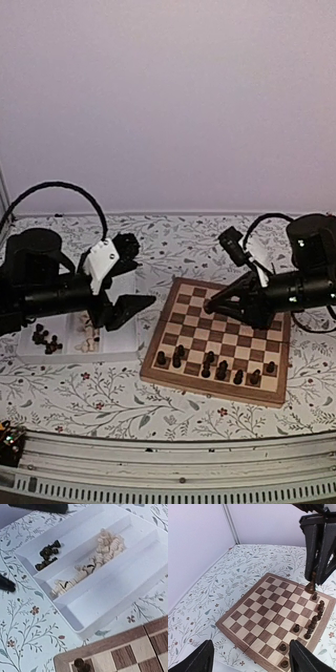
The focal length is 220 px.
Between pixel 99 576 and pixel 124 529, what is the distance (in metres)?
0.156

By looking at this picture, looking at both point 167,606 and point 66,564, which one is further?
point 66,564

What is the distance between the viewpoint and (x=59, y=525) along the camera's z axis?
0.500 meters

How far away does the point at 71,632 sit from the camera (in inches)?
14.07

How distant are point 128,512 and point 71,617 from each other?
27.3 cm

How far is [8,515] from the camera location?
25.08 inches

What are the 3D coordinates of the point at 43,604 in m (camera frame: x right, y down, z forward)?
(-0.077, 0.032, 0.407)

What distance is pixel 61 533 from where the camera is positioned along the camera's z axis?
20.30 inches

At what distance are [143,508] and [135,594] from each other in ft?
0.952

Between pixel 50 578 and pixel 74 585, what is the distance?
66 mm

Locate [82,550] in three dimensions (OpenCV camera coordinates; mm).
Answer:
(-3, -77, 448)

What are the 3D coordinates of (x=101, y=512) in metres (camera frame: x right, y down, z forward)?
(0.048, -0.199, 0.547)

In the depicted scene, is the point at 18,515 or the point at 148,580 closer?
the point at 148,580

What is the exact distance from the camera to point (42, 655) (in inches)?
13.51

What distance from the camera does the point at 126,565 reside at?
0.418 m

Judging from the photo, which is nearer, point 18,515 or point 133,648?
point 133,648

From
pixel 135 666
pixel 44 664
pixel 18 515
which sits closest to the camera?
pixel 135 666

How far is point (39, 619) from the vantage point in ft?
1.274

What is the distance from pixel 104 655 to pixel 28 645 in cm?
13.9

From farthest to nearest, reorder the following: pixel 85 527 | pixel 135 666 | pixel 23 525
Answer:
pixel 23 525
pixel 85 527
pixel 135 666

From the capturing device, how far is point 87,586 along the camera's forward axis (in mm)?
393

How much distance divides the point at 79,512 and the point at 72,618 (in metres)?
0.279

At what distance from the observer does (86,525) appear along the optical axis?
20.70 inches
